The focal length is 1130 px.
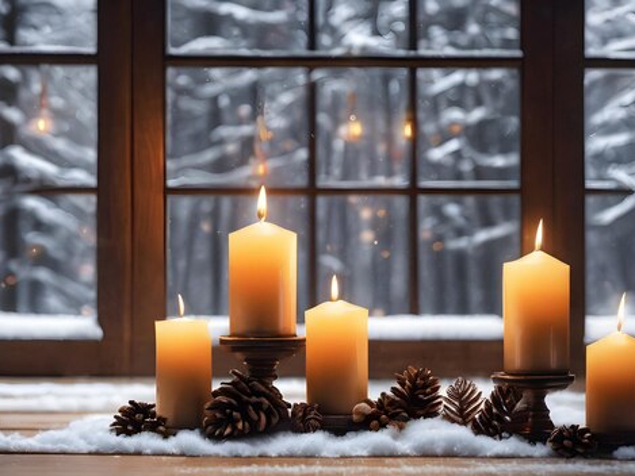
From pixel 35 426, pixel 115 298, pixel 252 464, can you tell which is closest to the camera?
pixel 252 464

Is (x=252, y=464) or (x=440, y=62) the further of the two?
(x=440, y=62)

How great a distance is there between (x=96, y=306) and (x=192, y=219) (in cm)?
29

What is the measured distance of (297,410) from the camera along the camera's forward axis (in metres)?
1.62

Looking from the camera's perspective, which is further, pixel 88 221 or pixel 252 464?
pixel 88 221

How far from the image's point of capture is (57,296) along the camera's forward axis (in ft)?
8.36

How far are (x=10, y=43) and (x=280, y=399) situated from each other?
4.35 ft

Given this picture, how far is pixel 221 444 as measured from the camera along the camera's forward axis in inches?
61.0

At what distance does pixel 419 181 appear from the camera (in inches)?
102

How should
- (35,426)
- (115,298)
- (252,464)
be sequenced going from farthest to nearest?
(115,298), (35,426), (252,464)

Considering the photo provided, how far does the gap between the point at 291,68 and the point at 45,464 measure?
1.36 meters

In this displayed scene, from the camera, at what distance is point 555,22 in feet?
8.45

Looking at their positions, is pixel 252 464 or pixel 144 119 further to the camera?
pixel 144 119

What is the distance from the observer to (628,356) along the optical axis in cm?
153

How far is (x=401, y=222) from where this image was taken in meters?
2.59

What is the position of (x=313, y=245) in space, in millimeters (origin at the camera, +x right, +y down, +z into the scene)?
(-9, 17, 2571)

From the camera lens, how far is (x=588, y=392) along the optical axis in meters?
1.56

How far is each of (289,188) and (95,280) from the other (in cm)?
49

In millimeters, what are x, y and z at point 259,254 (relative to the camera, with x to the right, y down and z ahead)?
(-85, 25, 1648)

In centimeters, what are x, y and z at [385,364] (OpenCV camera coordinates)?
(15, 29, 255)

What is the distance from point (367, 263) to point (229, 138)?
1.40 feet

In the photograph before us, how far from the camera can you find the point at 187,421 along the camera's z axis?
162cm

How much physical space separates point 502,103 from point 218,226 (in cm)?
71
